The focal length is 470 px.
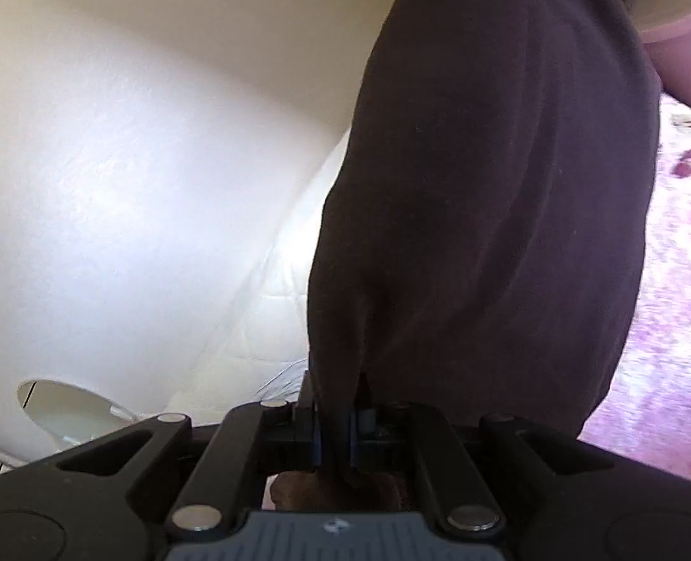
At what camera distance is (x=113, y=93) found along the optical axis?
0.795 meters

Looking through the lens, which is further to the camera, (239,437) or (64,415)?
(64,415)

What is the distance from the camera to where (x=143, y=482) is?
0.070 meters

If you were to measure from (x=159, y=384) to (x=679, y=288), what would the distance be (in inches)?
50.11

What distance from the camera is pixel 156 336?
1.156 meters

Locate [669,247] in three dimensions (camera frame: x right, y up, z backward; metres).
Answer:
(0.336, 0.035, -0.401)

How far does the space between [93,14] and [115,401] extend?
3.542 ft

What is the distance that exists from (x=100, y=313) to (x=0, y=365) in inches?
18.59

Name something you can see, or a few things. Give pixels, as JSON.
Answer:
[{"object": "dark brown folded garment", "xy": [497, 169]}]

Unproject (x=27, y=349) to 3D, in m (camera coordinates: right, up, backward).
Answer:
(-0.929, -0.201, -1.128)

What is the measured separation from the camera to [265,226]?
1.009m

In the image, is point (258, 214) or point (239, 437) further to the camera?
point (258, 214)

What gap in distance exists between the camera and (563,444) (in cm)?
8.2

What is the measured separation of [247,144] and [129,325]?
58.3cm

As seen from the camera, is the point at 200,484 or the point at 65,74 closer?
the point at 200,484

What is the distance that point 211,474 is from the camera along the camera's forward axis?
7.3cm

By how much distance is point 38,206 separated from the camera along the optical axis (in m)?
0.902

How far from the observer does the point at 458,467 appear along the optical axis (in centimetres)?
7.7
